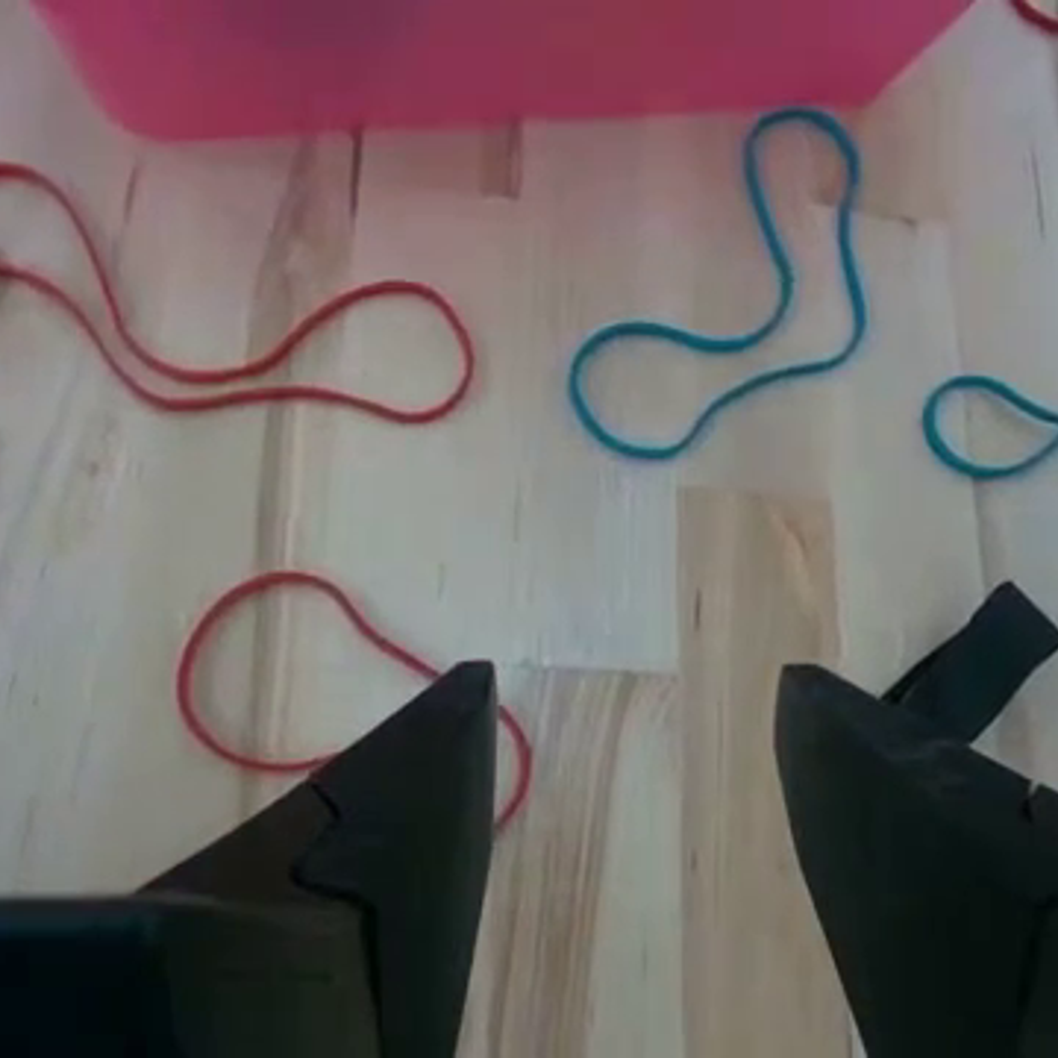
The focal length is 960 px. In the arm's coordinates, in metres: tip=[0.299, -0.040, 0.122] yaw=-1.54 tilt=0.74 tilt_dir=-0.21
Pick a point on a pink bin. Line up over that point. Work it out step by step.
Pink bin: pixel (204, 69)
Spot straight below the gripper: (496, 800)
Gap right in the picture: about -0.077 m
Gap up in the picture: about 0.161 m
Picture right, in the arm's axes = (cos(yaw), sin(yaw)) = (cos(-1.54), sin(-1.54)) = (0.031, -1.000)
Picture up, in the arm's axes = (-sin(yaw), cos(yaw)) = (1.000, 0.031)
Move = gap right * picture right + gap up * picture up = -0.077 * (0.031, -1.000) + 0.161 * (1.000, 0.031) = (0.159, 0.082) m
New position = tip + move = (0.299, -0.040) + (0.159, 0.082) = (0.458, 0.042) m
Length of the move = sqrt(0.159^2 + 0.082^2) = 0.179 m
Lined up already (within 0.02 m)? 0.179 >= 0.02, so no
